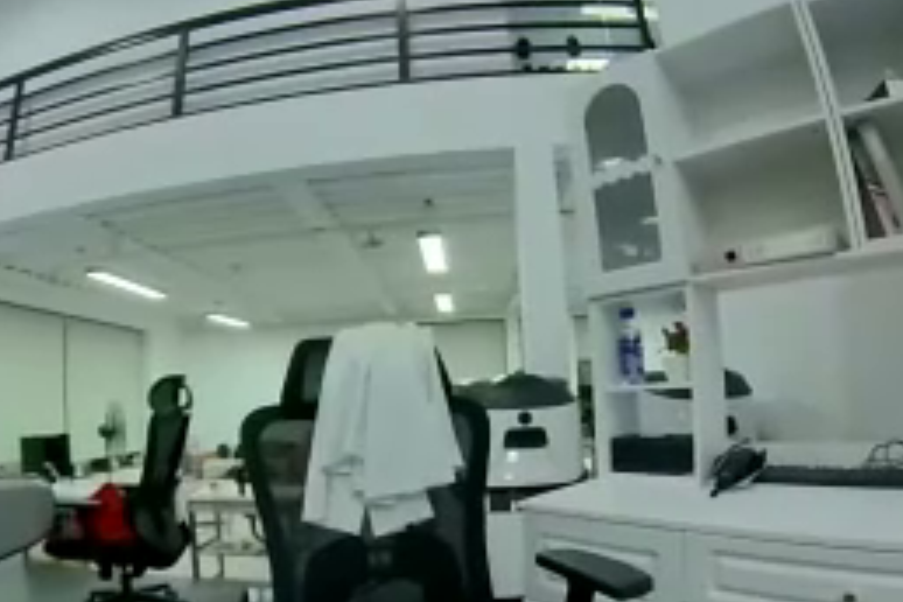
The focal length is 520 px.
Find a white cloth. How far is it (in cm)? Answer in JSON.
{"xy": [390, 446], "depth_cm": 101.6}
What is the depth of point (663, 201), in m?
1.279
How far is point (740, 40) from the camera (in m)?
1.146
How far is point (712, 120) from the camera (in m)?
1.392
